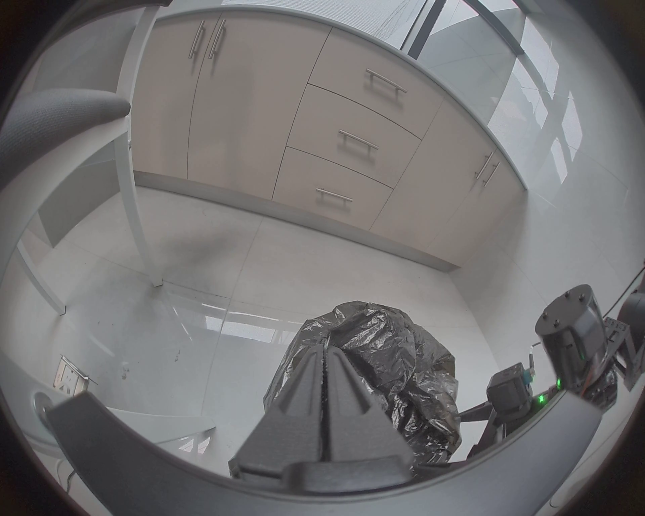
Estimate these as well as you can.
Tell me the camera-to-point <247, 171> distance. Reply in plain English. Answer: Looks like 58.3 cm.
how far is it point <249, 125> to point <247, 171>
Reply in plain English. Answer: ~16.7 cm
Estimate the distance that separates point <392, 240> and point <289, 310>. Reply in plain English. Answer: About 66.6 cm apart.
